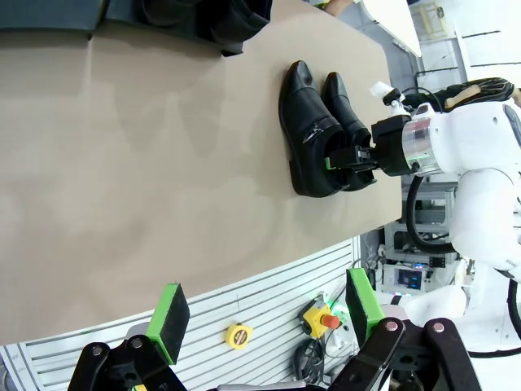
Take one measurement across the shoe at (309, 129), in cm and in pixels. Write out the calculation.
Physical size ≈ 10.2 cm
Edge pixels: (285, 134), (338, 123)
Size in the image = √((338 - 285)² + (134 - 123)²) = 54 px
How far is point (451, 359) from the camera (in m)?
0.071
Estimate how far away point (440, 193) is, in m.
2.150
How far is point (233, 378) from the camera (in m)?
0.647
